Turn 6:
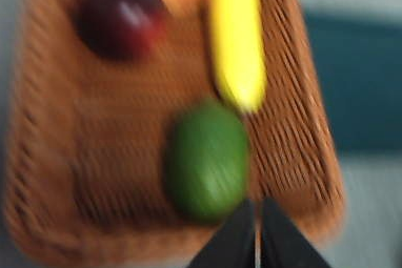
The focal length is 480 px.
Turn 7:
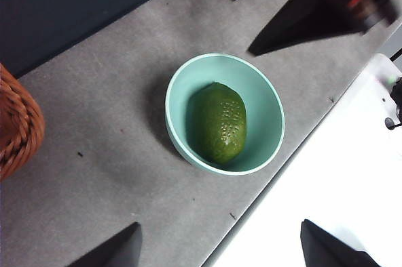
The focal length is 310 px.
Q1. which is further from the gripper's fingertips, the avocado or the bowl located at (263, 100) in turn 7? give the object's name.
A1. The bowl

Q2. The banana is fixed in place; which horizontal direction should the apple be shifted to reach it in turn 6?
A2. Right

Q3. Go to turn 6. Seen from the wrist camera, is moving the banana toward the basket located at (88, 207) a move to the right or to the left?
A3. Left

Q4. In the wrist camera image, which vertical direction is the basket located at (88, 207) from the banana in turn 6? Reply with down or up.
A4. Down

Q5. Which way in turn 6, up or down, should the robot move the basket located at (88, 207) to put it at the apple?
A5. Up

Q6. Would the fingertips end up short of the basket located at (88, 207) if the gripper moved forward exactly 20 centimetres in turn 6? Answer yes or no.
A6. No

